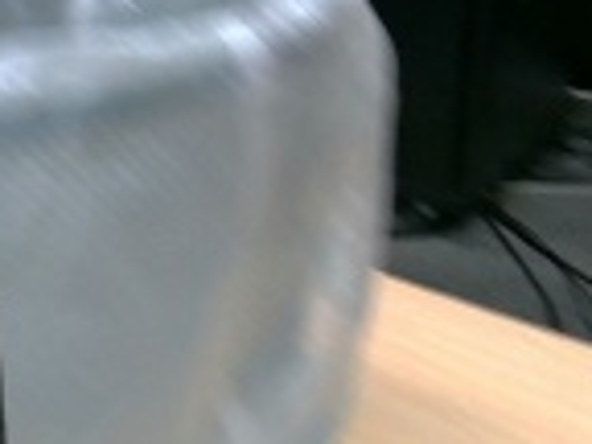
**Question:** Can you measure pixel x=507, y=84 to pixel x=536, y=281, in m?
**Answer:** About 0.418m, straight-line.

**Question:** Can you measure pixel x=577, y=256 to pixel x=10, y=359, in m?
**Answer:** About 1.863m, straight-line.

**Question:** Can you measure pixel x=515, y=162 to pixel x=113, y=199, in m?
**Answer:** About 2.019m, straight-line.

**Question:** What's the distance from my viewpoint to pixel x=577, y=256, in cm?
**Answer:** Its depth is about 192.8cm.

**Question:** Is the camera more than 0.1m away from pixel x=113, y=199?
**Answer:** Yes

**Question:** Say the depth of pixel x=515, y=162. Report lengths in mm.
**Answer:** 2130mm from the camera.

